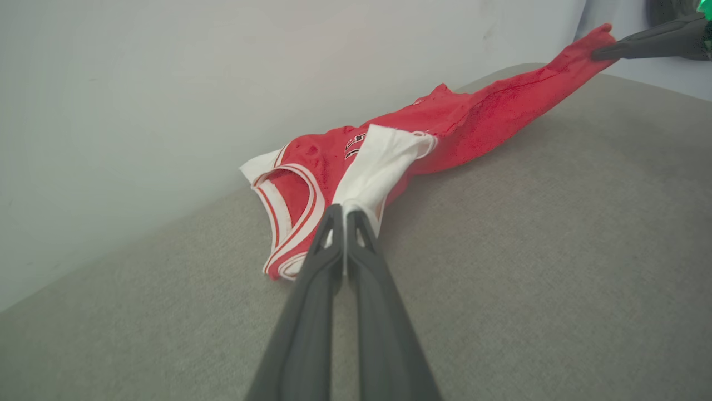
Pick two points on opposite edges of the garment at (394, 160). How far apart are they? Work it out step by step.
Actual size ~ 40.0 cm
Endpoints: (270, 219), (610, 60)
Size in pixels = sqrt((610 - 270)**2 + (219 - 60)**2) = 375 px
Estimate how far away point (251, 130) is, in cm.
52.7
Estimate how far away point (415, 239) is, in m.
0.27
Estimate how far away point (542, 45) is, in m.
0.85
